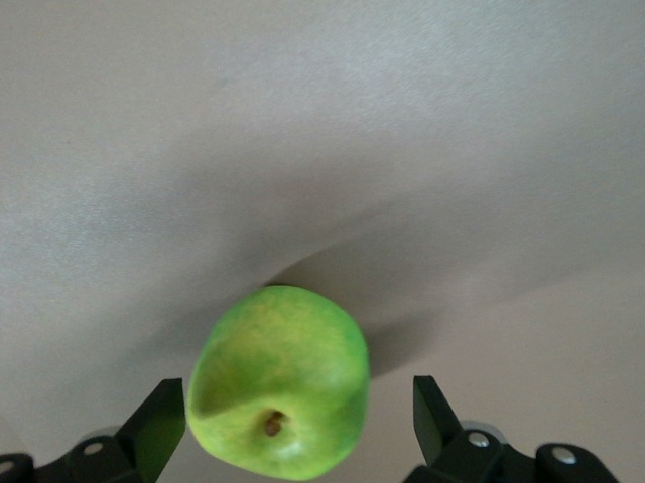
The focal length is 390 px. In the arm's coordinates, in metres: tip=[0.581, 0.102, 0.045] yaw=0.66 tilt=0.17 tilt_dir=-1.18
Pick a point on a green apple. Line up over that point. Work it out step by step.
Green apple: at (280, 380)
Where the gripper would land: (299, 384)
Gap right in the picture: about -0.005 m
Gap up in the picture: about 0.014 m
Picture right, in the arm's axes = (cos(yaw), sin(yaw)) = (cos(0.66), sin(0.66)) = (0.790, 0.613)
Picture up, in the arm's axes = (-sin(yaw), cos(yaw)) = (-0.613, 0.790)
Move = gap right * picture right + gap up * picture up = -0.005 * (0.790, 0.613) + 0.014 * (-0.613, 0.790) = (-0.013, 0.008) m
Target = tip + move = (0.581, 0.102) + (-0.013, 0.008) = (0.568, 0.110) m
Length of the move = sqrt((-0.013)^2 + 0.008^2) = 0.015 m
Lined up to begin with (within 0.02 m)? 0.015 < 0.02, so yes
